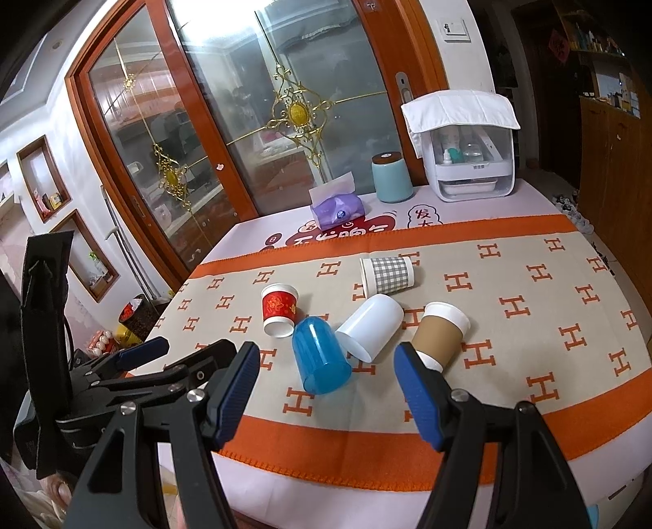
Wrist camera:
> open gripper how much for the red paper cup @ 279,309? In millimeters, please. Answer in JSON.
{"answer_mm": 62}
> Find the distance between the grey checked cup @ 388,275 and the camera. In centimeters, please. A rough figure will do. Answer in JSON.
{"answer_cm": 40}
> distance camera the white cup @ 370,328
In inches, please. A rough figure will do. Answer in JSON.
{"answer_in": 13}
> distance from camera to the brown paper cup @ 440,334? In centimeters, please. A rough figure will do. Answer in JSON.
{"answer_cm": 28}
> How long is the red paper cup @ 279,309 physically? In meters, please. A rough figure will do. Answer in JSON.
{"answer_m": 0.10}
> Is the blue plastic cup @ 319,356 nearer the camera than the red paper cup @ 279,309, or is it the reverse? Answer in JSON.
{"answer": "blue plastic cup"}
